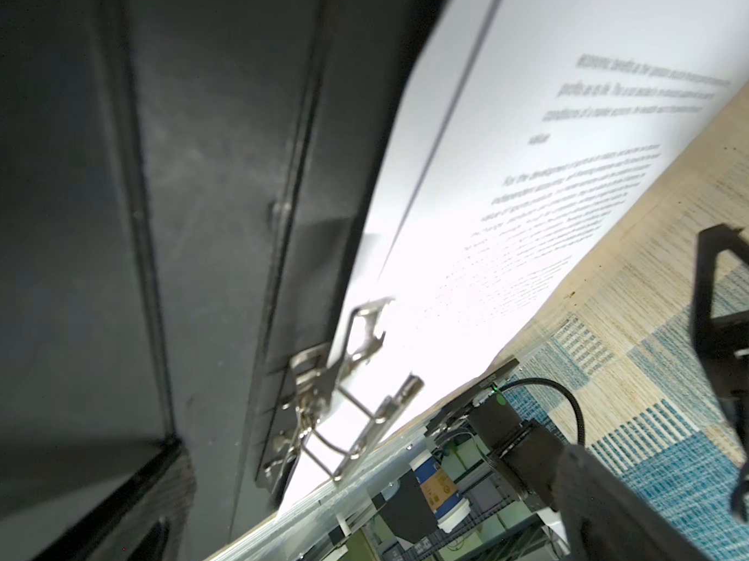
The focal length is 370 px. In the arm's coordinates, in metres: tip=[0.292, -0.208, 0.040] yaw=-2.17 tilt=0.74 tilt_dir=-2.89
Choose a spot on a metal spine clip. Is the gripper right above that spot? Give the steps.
Metal spine clip: pixel (330, 393)
Spot straight below the gripper: (317, 360)
Offset right in the image ≈ 0.000 m
Offset up in the image ≈ -0.023 m
Image right, in the arm's axes = (cos(yaw), sin(yaw)) = (cos(-2.17), sin(-2.17)) = (-0.564, -0.826)
Image up, in the arm's axes = (-sin(yaw), cos(yaw)) = (0.826, -0.564)
Move = offset right × image right + offset up × image up = 0.000 × (-0.564, -0.826) + (-0.023) × (0.826, -0.564) = (-0.019, 0.013) m
New position = tip + move = (0.292, -0.208) + (-0.019, 0.013) = (0.273, -0.195) m
Length of the move = √((-0.019)² + 0.013²) = 0.023 m
Lined up (within 0.02 m)? 0.023 ≥ 0.02, so no
